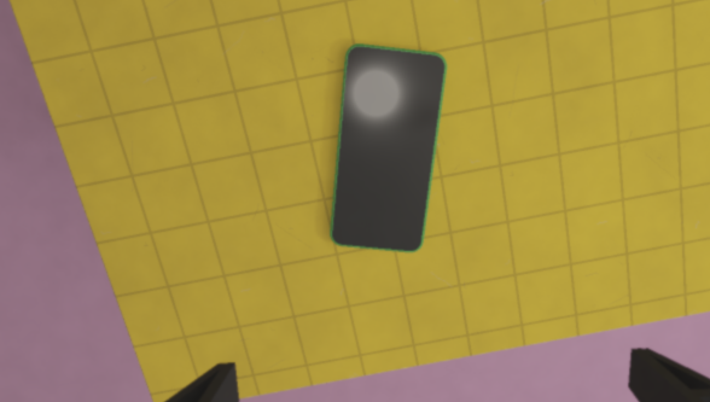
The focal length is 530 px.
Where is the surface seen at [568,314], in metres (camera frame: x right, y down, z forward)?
(0.176, 0.093, 0.422)

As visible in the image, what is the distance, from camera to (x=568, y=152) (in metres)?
0.389

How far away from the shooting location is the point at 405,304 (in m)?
0.424

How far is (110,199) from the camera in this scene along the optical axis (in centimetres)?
41.0

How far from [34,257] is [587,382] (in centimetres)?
123.4

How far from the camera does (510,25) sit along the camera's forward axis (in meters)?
0.369

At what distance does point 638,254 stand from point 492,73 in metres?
0.188

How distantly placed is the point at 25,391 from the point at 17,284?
0.259m

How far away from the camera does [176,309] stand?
0.431 m

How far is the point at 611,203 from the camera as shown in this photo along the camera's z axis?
398 mm

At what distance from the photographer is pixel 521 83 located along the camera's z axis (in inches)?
14.89

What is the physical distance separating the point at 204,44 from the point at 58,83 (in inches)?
4.28

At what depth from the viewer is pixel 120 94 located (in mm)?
390

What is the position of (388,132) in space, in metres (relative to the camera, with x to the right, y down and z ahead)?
(0.025, -0.050, 0.382)
